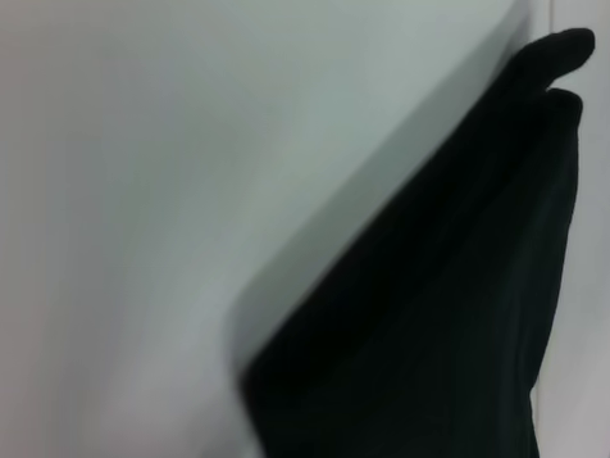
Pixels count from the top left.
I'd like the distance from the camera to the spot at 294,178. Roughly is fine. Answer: About 19 centimetres
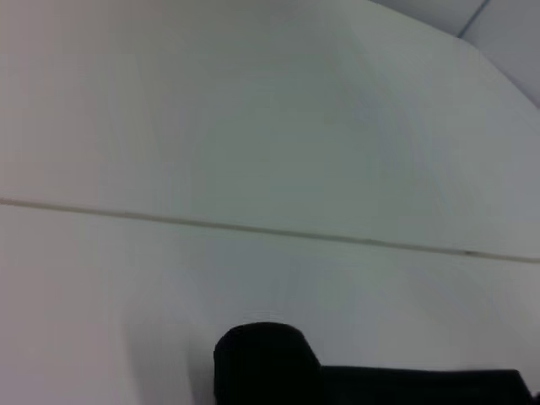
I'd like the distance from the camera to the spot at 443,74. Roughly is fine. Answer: About 76 centimetres
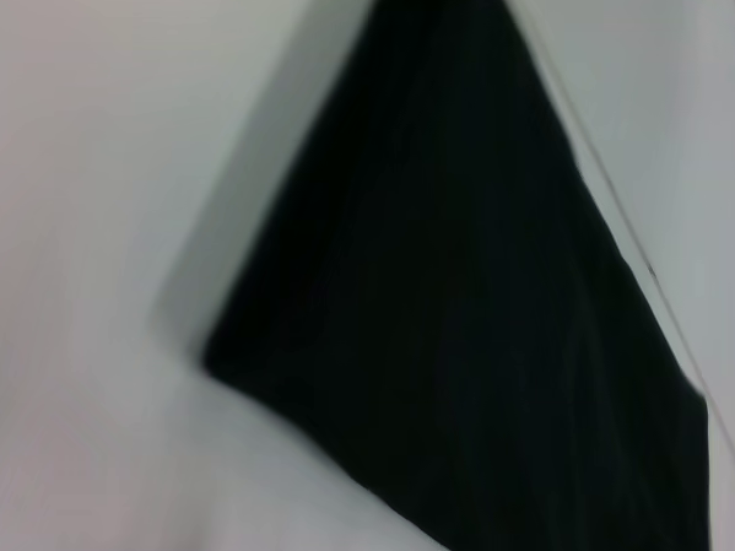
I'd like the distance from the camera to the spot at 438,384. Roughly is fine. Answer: About 28 centimetres
